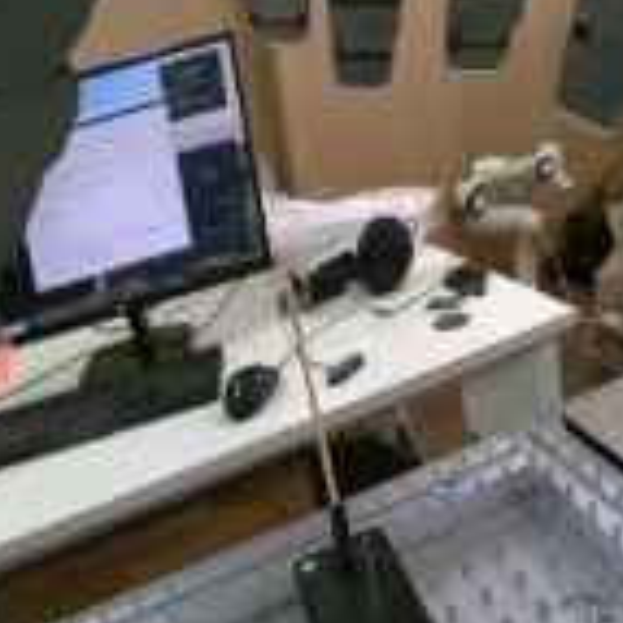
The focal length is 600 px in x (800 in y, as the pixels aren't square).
Compute the depth of the point at (420, 481) in camera coordinates. No need to be exact.
0.5 m
the depth at the point at (259, 516)? No need to be exact.
2.0 m
Pick the nearer of the point at (516, 102) and the point at (516, 442).
The point at (516, 442)
